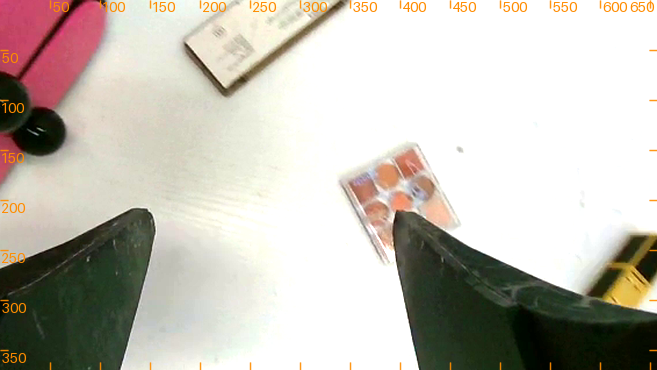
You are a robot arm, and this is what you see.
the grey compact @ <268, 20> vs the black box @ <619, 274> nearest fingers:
The grey compact
